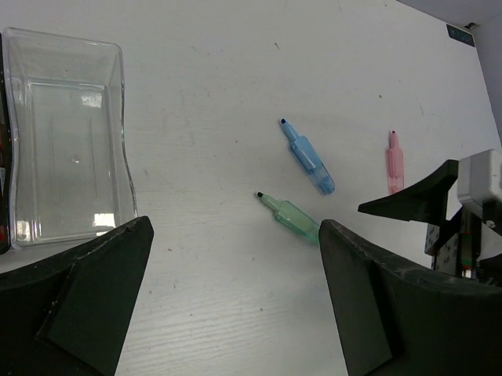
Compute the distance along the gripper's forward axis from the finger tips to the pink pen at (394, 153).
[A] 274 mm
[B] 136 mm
A
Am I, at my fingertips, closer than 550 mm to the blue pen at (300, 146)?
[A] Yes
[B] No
A
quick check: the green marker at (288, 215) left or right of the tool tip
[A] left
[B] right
B
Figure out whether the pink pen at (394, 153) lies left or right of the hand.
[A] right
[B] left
A
